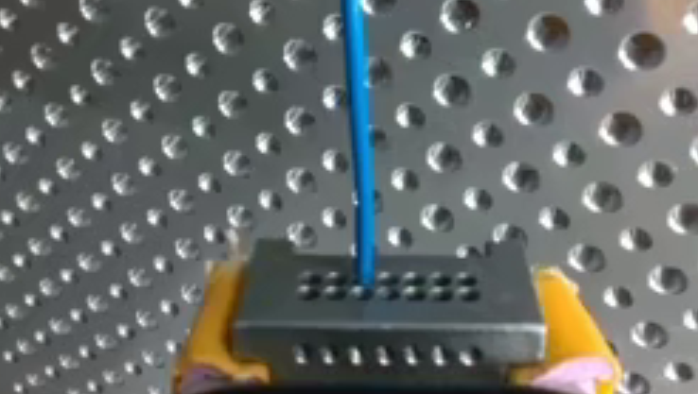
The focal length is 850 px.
Question: I need to know: is the point at (205, 69) over 560 millimetres from the camera? Return JSON.
Answer: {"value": false}

Question: What's the distance from my viewpoint to the dark grey connector @ (390, 307), in millimetres? Return JSON.
Answer: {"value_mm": 113}

Question: Can you tell me whether the point at (242, 160) or the point at (665, 168) is closer to the camera? Return JSON.
Answer: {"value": "point at (665, 168)"}

Question: Depth reading at the point at (322, 49), in millimetres? Return JSON.
Answer: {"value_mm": 212}

Question: Is the distance from the camera to the point at (622, 24) greater than the distance to the point at (126, 24)? Return JSON.
Answer: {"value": false}

Question: What is the depth value of the point at (398, 49), in millimetres? Return JSON.
Answer: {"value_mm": 204}

Question: How far would I have to move to get from the point at (126, 24) to the dark grey connector @ (390, 307) in a straight line, in millimetres? Return JSON.
Answer: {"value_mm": 147}

